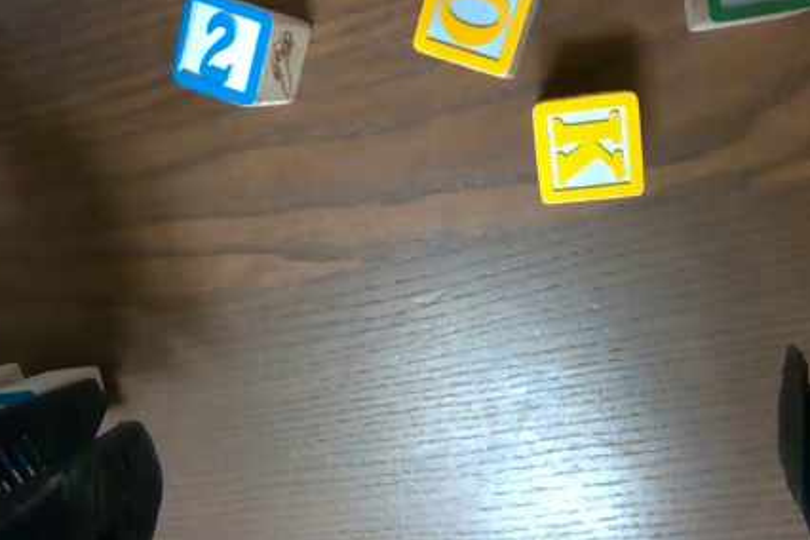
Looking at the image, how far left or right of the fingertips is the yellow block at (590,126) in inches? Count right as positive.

+1.6

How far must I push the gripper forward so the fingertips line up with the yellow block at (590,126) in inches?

4.1

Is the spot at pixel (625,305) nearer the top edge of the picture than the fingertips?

yes

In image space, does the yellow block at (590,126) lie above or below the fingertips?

above

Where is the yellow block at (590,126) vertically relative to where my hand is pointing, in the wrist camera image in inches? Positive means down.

-1.0

